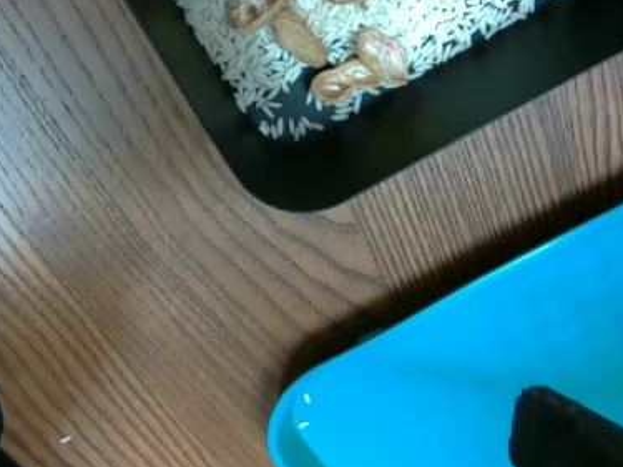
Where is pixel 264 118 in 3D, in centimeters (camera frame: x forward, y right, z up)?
(19.3, -1.7, 4.1)

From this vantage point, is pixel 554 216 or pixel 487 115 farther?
pixel 554 216

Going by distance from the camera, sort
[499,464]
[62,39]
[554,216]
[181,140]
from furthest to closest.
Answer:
[499,464], [554,216], [181,140], [62,39]

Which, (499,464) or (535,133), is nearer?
(535,133)

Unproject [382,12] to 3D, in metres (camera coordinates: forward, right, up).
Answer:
(0.180, 0.023, 0.074)

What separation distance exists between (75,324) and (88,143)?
0.083m

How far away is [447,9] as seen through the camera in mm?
184

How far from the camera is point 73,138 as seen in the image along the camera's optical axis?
0.187 m

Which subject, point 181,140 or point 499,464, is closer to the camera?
point 181,140

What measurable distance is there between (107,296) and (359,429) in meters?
0.144

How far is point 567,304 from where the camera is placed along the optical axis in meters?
0.263

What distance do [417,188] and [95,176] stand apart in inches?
4.94

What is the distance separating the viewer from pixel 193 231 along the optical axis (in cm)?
21.3

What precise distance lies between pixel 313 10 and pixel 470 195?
10.0cm

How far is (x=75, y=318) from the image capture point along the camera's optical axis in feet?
0.733

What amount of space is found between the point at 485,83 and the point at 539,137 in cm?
5.1

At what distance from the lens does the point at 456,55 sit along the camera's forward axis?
7.62 inches

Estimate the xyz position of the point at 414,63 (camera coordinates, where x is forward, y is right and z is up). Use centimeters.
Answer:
(19.2, 3.6, 6.0)

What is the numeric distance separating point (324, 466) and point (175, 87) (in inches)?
8.24

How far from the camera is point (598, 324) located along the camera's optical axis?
0.893 feet

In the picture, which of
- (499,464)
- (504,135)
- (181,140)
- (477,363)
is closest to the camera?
(181,140)

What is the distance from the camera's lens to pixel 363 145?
0.187 m

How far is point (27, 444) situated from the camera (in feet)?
0.831
